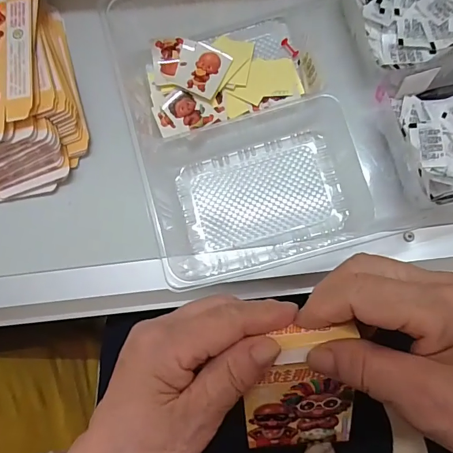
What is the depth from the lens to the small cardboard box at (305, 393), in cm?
23.2
